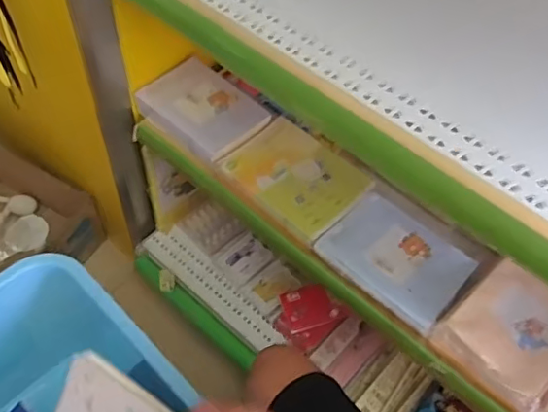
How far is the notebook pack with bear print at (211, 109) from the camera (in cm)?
85.5
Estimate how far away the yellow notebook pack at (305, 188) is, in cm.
81.0
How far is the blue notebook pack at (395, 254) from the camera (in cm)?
73.3
